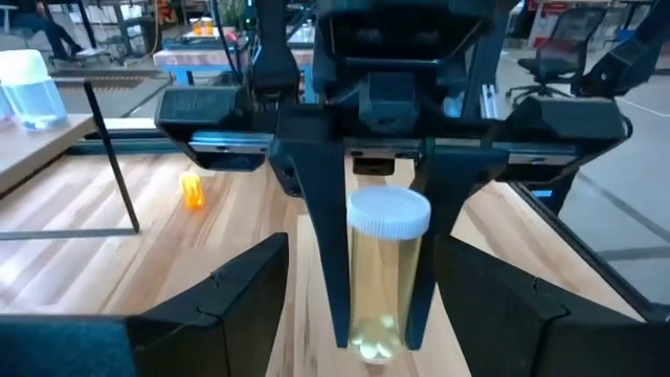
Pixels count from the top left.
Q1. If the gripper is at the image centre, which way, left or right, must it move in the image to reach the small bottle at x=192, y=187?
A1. left

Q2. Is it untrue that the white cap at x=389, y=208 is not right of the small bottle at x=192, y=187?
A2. yes

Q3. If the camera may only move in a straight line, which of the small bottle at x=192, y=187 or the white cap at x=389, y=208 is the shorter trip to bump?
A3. the white cap

